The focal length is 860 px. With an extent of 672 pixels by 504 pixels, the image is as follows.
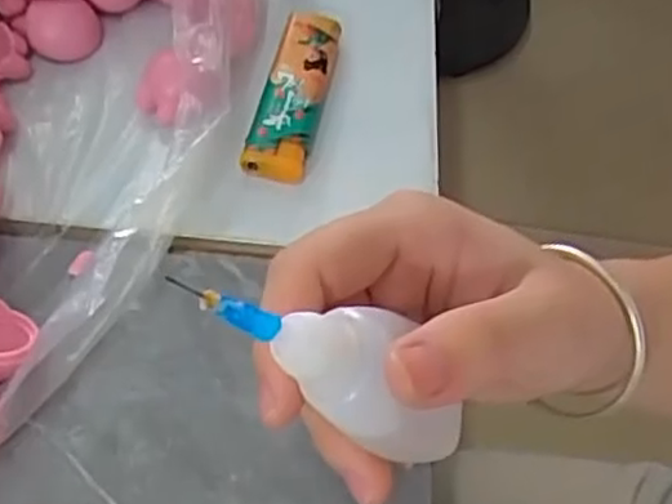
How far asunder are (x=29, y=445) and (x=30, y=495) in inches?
0.63

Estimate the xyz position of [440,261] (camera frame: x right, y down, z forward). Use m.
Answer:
(0.027, 0.003, 0.232)

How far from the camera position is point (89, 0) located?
1.130 ft

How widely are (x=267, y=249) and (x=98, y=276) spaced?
0.06m

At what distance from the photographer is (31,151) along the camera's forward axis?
319 mm

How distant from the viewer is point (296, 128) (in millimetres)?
326

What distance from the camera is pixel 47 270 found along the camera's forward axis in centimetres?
28.9

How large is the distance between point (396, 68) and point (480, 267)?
14.8cm

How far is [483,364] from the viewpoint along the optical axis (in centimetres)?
20.1

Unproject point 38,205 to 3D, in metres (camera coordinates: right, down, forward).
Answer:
(-0.108, -0.016, 0.305)

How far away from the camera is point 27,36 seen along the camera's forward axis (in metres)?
0.34

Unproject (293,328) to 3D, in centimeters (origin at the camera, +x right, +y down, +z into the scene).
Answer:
(-1.0, 1.7, 18.6)

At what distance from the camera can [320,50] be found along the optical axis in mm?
347

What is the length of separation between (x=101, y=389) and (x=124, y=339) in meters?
0.02

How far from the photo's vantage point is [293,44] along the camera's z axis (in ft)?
1.14

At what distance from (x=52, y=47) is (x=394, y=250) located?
185 millimetres

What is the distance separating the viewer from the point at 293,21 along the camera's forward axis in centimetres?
35.4
